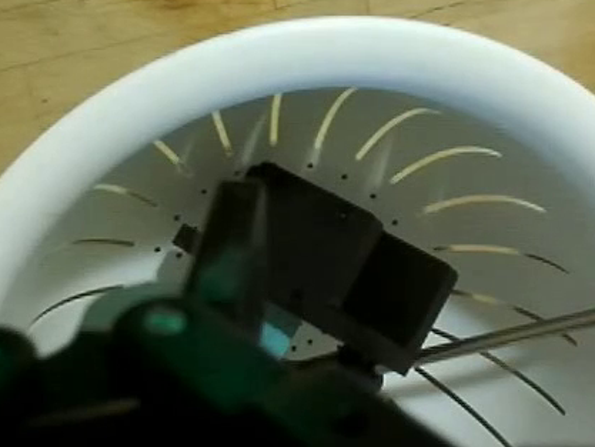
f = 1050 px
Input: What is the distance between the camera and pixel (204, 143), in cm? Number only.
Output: 42.5
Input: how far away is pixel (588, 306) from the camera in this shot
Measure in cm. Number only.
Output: 37.2
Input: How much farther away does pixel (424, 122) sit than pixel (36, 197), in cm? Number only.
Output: 8.4
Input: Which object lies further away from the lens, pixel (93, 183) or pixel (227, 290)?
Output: pixel (93, 183)
